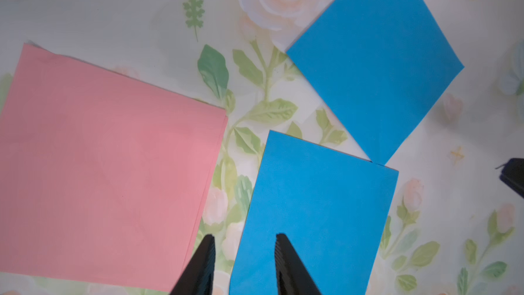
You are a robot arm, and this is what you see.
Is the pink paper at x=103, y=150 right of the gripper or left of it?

left

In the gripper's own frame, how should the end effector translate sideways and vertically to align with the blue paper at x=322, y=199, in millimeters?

right 91 mm and down 85 mm

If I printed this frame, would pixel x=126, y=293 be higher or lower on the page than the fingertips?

lower

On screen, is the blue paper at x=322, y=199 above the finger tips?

yes

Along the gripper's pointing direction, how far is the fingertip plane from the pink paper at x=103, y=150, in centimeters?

10.2 cm

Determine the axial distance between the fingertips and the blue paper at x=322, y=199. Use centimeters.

11.7 cm

